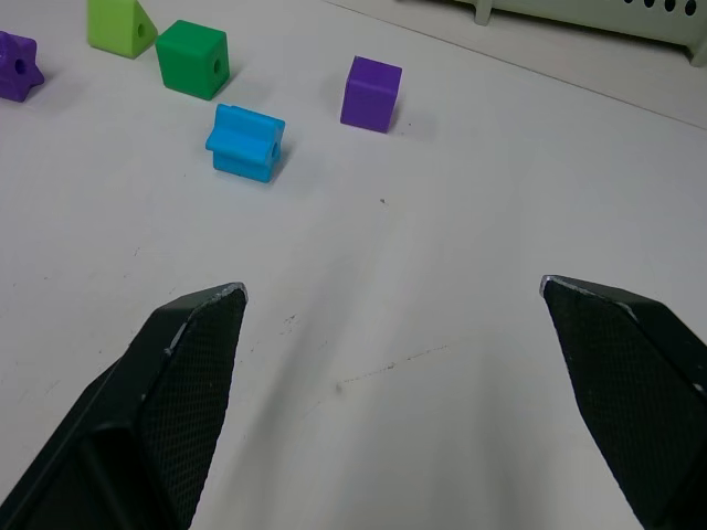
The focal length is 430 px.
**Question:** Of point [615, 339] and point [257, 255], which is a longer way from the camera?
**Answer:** point [257, 255]

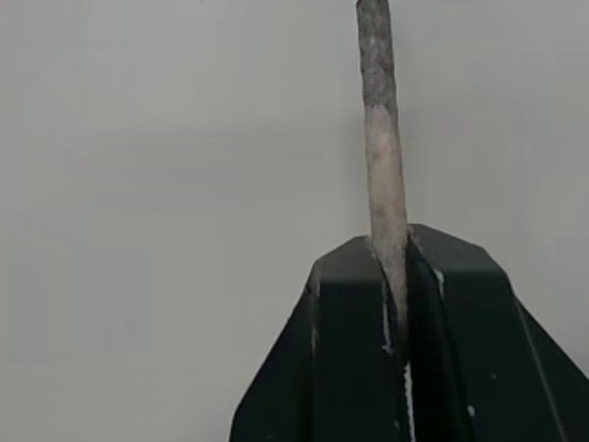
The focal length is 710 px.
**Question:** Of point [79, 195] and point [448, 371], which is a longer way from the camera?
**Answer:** point [79, 195]

